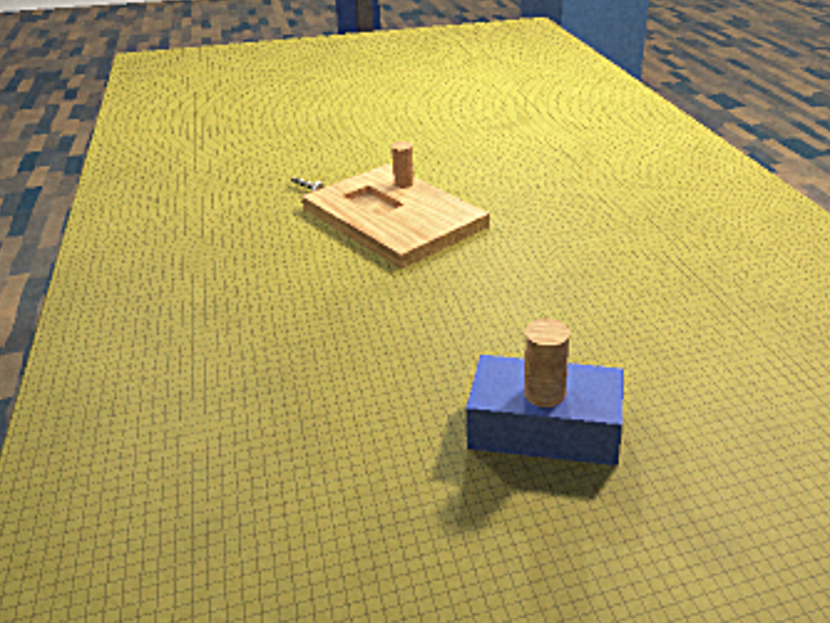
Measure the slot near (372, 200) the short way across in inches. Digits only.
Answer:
1.3
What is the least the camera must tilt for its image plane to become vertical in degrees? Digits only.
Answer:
35
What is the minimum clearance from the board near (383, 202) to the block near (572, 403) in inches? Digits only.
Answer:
7.1
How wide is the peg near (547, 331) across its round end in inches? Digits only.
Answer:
1.1
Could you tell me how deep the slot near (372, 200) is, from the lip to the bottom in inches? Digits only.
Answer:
0.3
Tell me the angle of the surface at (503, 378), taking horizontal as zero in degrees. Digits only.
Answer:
0
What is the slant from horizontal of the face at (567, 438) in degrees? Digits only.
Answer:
90
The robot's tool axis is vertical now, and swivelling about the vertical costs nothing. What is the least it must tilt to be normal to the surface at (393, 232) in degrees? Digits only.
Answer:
1
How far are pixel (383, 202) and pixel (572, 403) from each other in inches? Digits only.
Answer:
14.5
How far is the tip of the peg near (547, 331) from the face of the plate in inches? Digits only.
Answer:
1.9
